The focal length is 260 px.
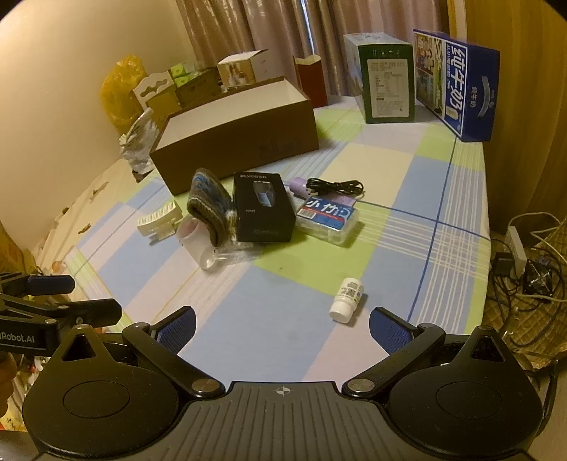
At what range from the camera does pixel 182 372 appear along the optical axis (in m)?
0.06

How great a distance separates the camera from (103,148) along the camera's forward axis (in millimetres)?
1502

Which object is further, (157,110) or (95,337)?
(157,110)

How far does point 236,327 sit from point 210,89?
1.55 metres

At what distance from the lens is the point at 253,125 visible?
47.7 cm

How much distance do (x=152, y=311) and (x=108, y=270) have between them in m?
0.18

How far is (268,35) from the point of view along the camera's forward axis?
1348mm

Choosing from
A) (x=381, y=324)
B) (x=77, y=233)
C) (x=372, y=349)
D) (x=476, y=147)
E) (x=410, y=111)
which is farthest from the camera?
(x=77, y=233)

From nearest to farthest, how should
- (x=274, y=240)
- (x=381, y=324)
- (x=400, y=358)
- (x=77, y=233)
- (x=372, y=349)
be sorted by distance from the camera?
(x=400, y=358), (x=381, y=324), (x=372, y=349), (x=274, y=240), (x=77, y=233)

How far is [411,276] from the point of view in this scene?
31.0cm

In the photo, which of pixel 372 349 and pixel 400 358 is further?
pixel 372 349

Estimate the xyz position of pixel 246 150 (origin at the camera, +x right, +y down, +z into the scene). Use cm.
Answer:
(-7.5, -19.3, 51.3)

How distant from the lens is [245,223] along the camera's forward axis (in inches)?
13.94

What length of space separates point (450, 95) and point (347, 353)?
582 mm

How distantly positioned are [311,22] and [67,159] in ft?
5.84

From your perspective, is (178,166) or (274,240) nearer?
(274,240)

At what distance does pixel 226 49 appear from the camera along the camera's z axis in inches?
63.04

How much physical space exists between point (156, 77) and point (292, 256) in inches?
69.06

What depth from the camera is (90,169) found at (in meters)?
1.47

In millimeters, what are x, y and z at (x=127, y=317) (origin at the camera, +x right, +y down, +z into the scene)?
(-246, 114, 358)

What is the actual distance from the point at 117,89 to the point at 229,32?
87.8 cm

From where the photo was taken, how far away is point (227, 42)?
5.013ft

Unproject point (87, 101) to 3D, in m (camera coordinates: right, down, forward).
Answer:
(-1.325, -0.975, 1.232)
